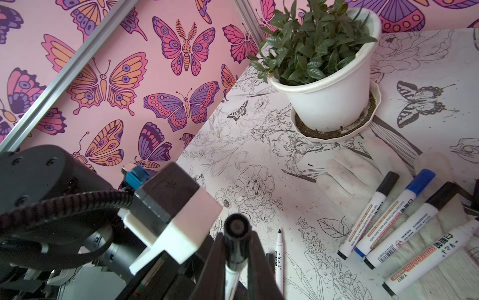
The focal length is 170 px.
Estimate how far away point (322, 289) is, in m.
0.24
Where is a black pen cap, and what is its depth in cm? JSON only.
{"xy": [391, 177], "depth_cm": 24.2}
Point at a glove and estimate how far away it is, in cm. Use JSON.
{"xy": [351, 181], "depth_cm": 27.6}
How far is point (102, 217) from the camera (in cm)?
14.8
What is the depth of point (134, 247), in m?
0.15
